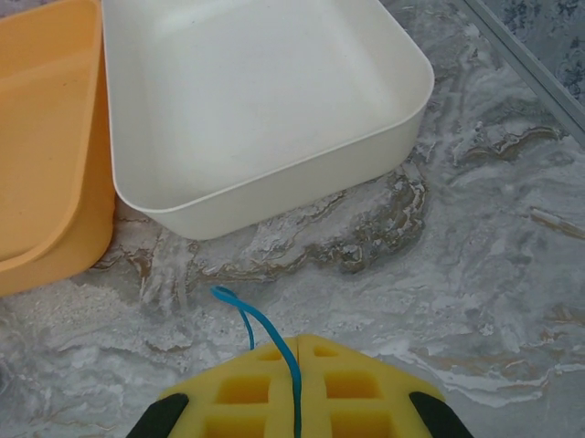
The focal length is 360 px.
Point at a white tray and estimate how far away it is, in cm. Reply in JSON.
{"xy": [254, 109], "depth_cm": 37.8}
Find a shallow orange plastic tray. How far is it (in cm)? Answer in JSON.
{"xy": [56, 171], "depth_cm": 38.8}
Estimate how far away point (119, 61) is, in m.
0.36
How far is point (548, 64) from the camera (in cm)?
36.8
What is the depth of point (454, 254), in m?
0.27
